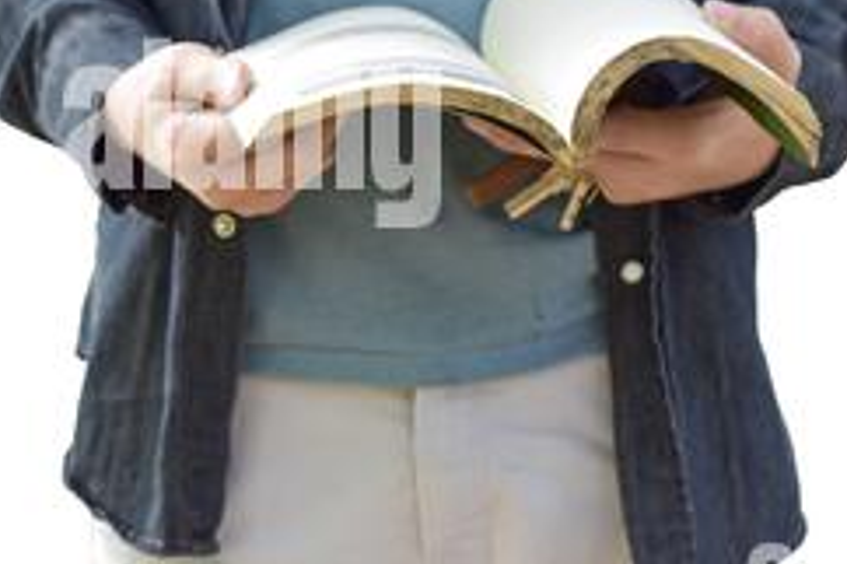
From this vantage point, how far off is the open book (metres)?
Answer:
1.80
